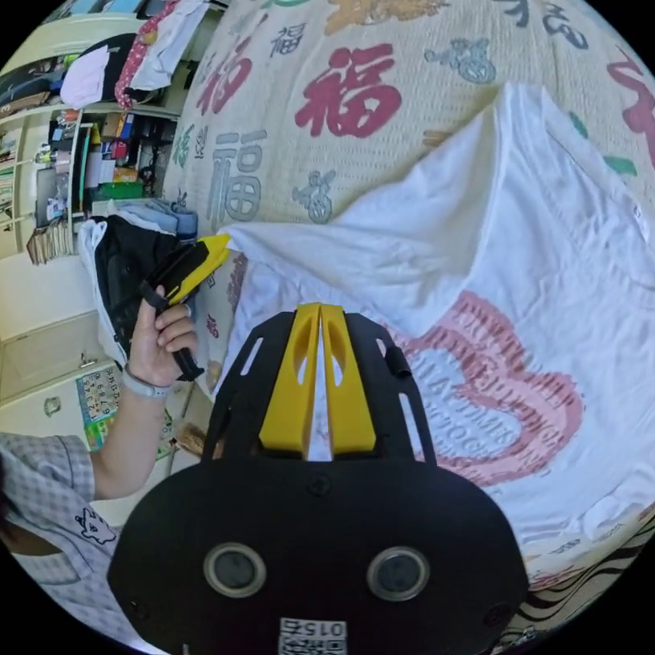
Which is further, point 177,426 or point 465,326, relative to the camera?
point 177,426

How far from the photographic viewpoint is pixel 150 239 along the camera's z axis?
0.864 ft

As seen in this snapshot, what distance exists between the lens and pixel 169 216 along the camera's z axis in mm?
293

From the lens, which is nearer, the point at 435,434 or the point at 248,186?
the point at 435,434

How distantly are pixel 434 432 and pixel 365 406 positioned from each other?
179 millimetres

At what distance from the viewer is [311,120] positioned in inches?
6.91

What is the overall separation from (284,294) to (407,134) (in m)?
0.210

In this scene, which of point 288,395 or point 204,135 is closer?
point 288,395

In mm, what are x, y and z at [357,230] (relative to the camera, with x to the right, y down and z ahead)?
(26, -80, 177)

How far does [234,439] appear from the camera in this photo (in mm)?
60

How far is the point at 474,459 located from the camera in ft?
0.593

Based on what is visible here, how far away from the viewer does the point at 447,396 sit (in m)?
0.182

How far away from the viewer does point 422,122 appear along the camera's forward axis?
125 millimetres

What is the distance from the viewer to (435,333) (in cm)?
17.5

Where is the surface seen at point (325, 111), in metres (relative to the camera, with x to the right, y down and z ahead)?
(-0.001, -0.216, 0.164)

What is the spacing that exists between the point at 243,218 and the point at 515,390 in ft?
1.181

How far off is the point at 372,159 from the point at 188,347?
0.982ft

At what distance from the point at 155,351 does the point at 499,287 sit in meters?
0.371

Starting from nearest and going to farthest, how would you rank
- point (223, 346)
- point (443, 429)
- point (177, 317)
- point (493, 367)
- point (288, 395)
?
point (288, 395) → point (493, 367) → point (443, 429) → point (177, 317) → point (223, 346)

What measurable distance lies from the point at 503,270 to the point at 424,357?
0.095m

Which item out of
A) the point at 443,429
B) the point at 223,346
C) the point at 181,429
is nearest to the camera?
the point at 443,429

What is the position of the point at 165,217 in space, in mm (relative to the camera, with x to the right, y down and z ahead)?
(-268, -177, 289)

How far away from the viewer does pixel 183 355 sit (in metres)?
0.258
